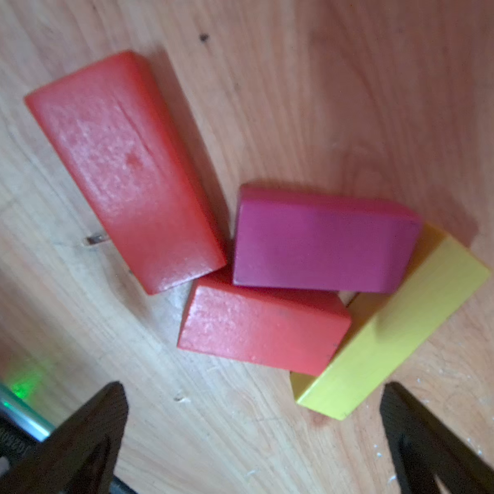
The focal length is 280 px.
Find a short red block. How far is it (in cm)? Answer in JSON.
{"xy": [262, 334], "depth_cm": 10.3}
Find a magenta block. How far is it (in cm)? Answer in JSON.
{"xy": [318, 239], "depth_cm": 9.1}
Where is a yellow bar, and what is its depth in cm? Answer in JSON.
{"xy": [396, 334], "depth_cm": 11.2}
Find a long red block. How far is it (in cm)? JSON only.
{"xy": [126, 171], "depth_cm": 7.6}
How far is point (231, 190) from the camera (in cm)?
9.5
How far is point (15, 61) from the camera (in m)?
0.074
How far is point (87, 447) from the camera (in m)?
0.076
